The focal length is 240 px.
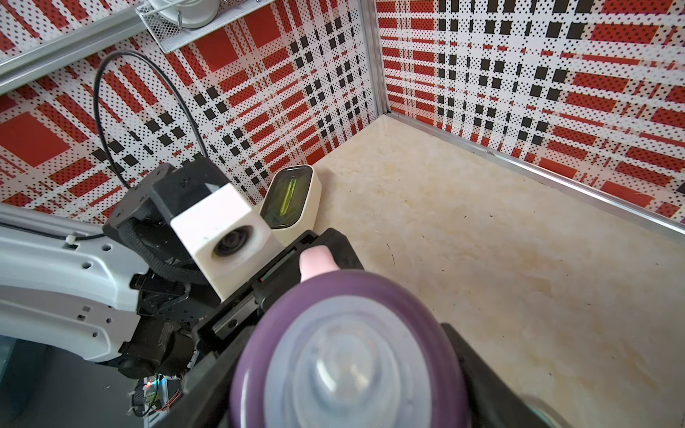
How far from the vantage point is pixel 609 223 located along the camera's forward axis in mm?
422

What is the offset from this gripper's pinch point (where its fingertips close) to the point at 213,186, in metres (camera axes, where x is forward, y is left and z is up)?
(0.020, 0.064, 0.061)

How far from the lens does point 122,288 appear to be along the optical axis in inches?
8.49

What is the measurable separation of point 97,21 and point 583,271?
2.883 feet

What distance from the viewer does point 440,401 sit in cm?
6.3

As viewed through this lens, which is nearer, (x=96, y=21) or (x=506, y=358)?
(x=506, y=358)

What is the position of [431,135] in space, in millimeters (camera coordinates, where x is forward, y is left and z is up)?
(700, -253, 203)

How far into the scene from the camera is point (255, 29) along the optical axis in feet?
1.768

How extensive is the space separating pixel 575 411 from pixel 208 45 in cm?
82.5

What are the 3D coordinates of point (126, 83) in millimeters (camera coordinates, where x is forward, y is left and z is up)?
(461, 422, 229)

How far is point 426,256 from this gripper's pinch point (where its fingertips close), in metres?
0.407

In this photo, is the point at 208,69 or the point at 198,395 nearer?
the point at 198,395

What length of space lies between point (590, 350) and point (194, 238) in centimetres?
48.8

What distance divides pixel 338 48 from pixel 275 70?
195 millimetres

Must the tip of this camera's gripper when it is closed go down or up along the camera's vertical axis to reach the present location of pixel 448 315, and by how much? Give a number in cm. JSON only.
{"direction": "down", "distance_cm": 11.1}

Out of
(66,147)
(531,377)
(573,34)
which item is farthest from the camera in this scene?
(66,147)

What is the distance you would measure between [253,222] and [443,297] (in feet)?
1.293

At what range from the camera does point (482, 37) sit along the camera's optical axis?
0.488 meters

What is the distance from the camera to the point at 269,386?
64 mm

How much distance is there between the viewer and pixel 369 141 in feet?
2.447

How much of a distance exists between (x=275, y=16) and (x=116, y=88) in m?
0.353

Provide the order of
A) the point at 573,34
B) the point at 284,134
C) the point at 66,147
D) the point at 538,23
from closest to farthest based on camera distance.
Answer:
1. the point at 573,34
2. the point at 538,23
3. the point at 66,147
4. the point at 284,134

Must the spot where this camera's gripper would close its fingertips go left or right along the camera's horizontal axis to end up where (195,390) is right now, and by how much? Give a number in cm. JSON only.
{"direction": "left", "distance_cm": 4.1}

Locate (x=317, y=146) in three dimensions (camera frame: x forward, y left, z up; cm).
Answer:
(79.1, 9.0, 19.6)

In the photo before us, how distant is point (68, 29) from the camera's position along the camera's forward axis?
0.392m

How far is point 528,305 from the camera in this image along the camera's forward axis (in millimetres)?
378

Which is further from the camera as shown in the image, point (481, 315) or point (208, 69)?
point (208, 69)
